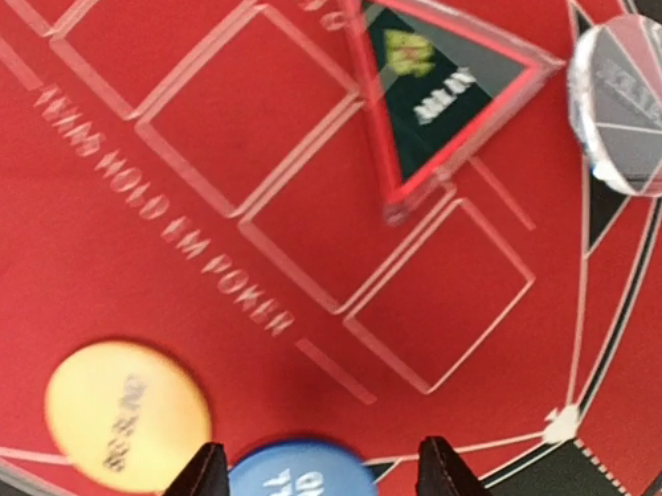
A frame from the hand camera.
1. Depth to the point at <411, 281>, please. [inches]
It's about 4.8 inches away.
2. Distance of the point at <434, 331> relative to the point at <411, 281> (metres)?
Around 0.017 metres.
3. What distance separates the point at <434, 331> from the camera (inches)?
The point at <434, 331> sits about 4.9 inches away.
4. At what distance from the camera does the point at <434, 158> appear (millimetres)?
That's 115 millimetres.
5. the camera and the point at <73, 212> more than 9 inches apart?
No.
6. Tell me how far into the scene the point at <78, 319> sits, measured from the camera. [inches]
4.4 inches, roughly.
